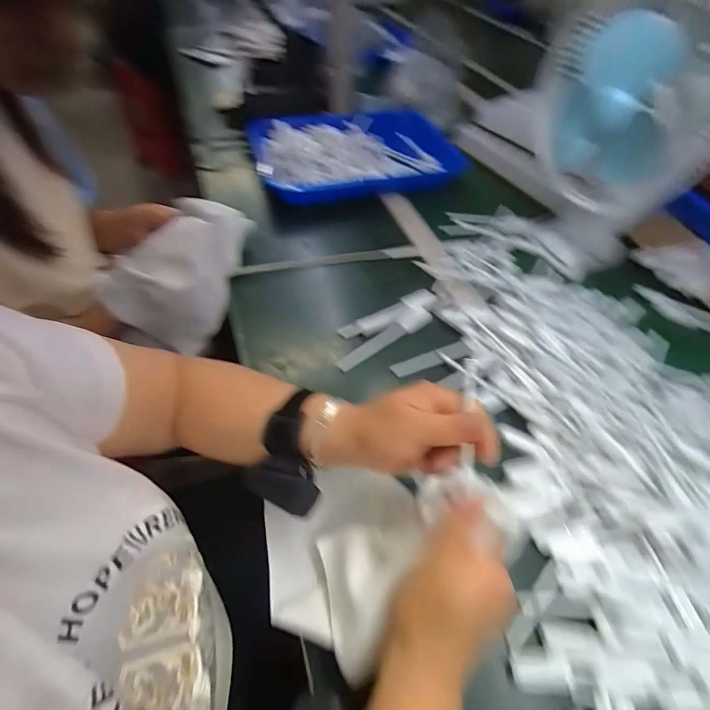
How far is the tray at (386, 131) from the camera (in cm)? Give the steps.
Edge pixels: (256, 170), (460, 151)
True span ~ 39.3 cm
Span in pixels = sqrt((460 - 256)**2 + (170 - 151)**2) = 205 px
Focal length ~ 370 px
Depth = focal length * true span / span in pixels = 370 * 39.3 / 205 = 70.9 cm
